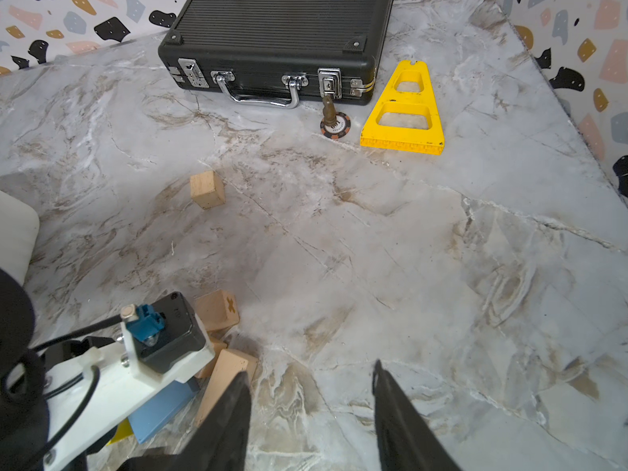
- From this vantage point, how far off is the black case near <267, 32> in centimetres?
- Looks like 34.2 centimeters.
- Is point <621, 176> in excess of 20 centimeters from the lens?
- Yes.
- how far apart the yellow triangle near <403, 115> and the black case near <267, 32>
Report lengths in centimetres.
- My estimate is 20.1 centimeters.
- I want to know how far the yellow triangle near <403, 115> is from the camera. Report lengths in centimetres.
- The depth is 34.2 centimeters.
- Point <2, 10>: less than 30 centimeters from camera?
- No.
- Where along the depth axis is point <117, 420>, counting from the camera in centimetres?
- It's about 15.1 centimeters away.
